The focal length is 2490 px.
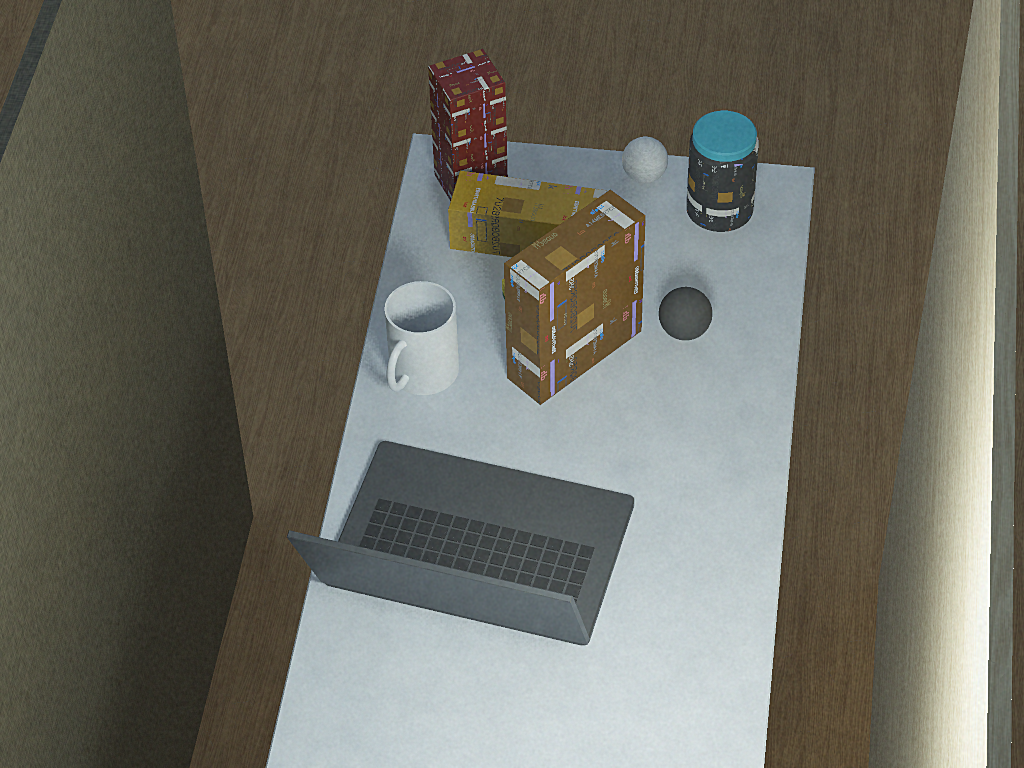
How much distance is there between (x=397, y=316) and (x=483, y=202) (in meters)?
0.21

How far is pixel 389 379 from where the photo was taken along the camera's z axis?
2987 mm

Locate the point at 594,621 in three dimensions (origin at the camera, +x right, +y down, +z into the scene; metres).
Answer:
(0.093, 0.269, 2.820)

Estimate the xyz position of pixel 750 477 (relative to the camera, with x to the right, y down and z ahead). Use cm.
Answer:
(28.3, 11.1, 296.2)

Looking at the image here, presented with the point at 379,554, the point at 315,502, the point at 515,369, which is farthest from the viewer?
the point at 315,502

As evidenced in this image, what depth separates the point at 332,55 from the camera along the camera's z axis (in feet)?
15.75

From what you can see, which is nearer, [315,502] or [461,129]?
[461,129]

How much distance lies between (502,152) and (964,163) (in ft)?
2.00

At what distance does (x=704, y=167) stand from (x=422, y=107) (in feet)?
5.39

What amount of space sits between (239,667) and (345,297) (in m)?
0.79

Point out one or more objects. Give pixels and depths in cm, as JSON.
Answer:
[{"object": "box", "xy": [467, 118], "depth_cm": 314.0}, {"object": "mug", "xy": [421, 338], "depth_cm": 297.1}]

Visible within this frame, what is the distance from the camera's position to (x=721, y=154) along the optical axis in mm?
3110

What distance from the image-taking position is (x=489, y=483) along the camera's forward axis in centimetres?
294.7

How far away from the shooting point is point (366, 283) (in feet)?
14.50

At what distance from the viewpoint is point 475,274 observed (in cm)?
317.9

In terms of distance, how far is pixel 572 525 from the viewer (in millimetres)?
2906

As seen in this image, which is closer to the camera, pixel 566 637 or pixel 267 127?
pixel 566 637

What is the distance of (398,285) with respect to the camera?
3169 mm
